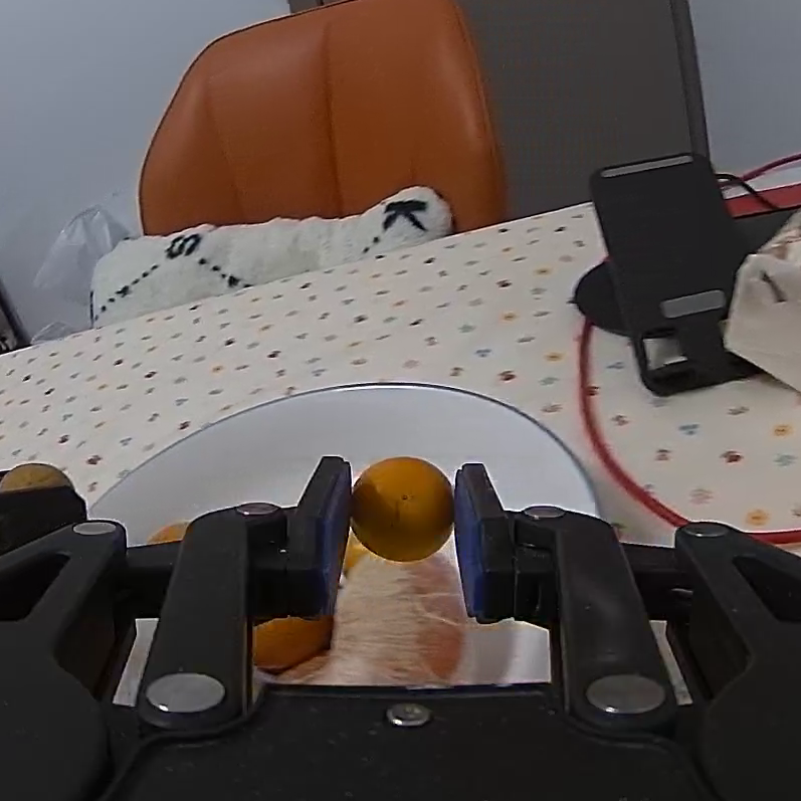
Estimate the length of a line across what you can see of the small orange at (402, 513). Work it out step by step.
Physical span ≈ 1.9 cm
Edge pixels: (402, 457), (402, 561)
Span in pixels = 561 - 457 = 104 px
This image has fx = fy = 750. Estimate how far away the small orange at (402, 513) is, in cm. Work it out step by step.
Depth = focal length * physical span / span in pixels = 750 * 1.9 / 104 = 13.7 cm
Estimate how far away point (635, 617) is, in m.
0.071
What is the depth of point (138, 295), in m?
0.816
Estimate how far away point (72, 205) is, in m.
1.783
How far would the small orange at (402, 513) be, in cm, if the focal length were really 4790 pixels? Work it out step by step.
Depth = focal length * physical span / span in pixels = 4790 * 1.9 / 104 = 87.5 cm
